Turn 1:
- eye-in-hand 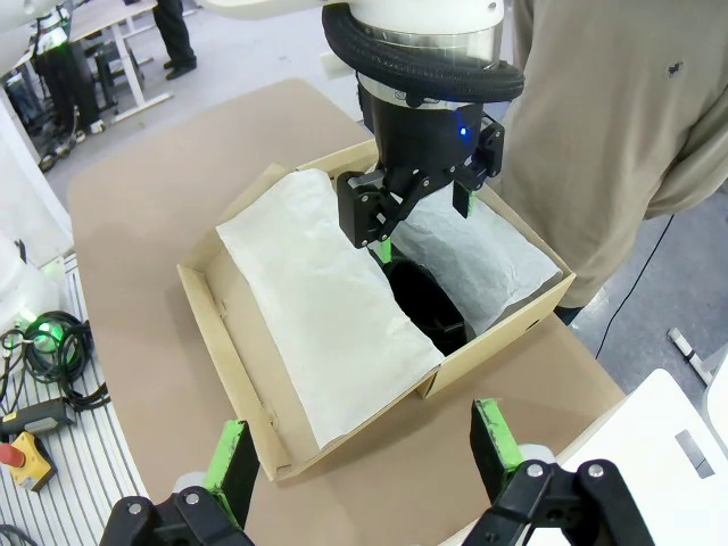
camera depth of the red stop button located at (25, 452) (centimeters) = 53.7
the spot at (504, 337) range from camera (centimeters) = 44.2
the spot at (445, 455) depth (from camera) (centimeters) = 43.4
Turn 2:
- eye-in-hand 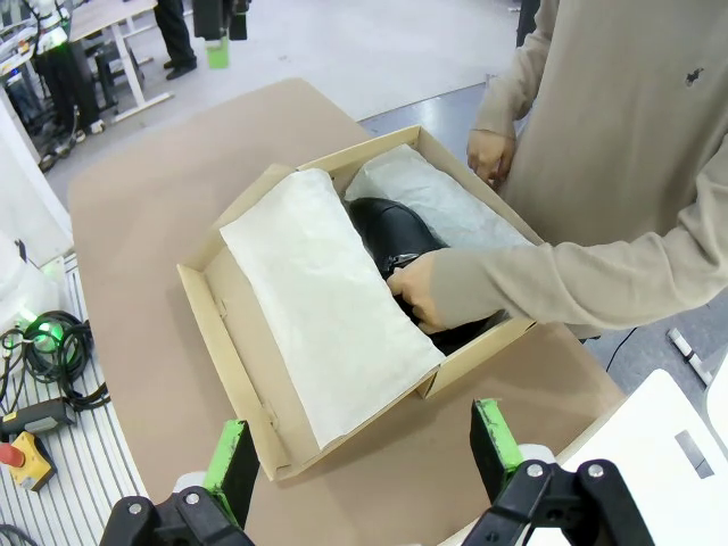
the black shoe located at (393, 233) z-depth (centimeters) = 48.1
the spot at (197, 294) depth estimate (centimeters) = 56.6
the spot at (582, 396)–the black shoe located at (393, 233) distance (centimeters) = 30.5
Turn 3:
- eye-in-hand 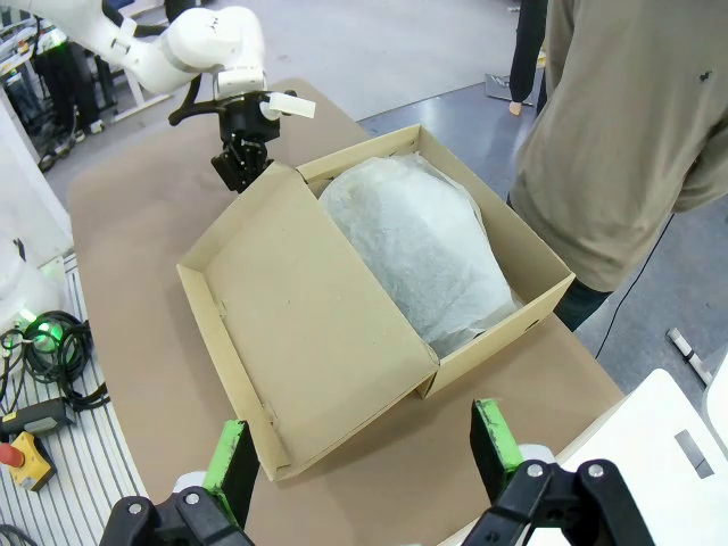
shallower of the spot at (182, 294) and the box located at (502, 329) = box located at (502, 329)
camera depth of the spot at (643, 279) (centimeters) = 127.1
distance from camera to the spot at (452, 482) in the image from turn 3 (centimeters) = 41.8
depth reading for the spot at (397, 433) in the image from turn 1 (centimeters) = 45.8
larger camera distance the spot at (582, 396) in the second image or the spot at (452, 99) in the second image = spot at (452, 99) in the second image
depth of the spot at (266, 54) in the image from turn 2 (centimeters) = 251.2
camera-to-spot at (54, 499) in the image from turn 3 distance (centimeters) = 54.9
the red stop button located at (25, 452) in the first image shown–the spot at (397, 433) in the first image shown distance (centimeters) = 67.2
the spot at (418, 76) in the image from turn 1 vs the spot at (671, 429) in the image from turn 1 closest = spot at (418, 76) in the image from turn 1
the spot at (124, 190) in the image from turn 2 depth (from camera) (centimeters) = 78.3
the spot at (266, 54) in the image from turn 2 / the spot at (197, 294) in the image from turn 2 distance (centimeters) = 255.7
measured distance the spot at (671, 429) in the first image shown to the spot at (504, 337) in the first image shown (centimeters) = 22.0
